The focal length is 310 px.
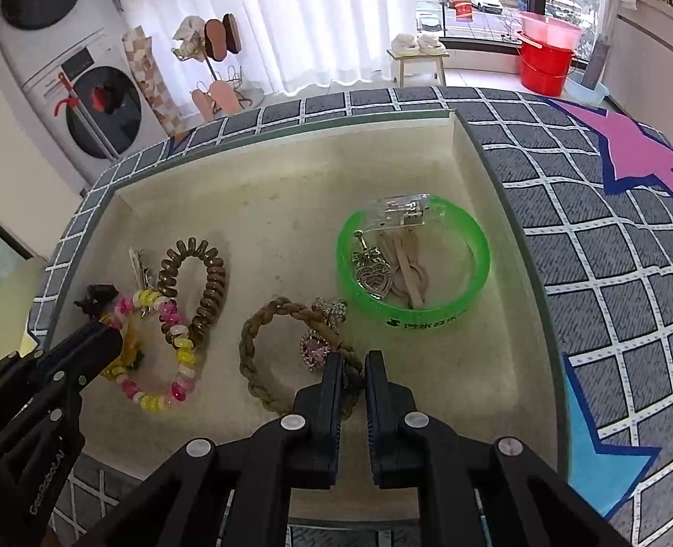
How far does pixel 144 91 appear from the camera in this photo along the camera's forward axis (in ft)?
4.014

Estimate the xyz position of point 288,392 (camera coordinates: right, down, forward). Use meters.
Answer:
(-0.022, 0.053, 0.129)

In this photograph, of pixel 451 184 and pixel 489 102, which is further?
pixel 489 102

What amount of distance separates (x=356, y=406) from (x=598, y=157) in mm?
265

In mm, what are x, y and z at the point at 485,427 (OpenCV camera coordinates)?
(62, 64, 105)

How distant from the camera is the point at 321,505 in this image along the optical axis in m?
0.100

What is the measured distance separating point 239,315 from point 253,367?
32mm

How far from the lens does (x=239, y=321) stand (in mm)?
153

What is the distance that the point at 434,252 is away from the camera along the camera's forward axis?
6.04 inches

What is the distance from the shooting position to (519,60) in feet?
4.070

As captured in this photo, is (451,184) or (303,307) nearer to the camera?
(303,307)

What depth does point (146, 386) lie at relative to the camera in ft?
0.466

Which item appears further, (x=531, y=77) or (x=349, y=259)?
(x=531, y=77)

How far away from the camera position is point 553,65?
1004 millimetres

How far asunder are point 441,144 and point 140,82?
1789mm

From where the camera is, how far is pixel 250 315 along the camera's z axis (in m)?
0.154

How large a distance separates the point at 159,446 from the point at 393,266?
0.157 meters
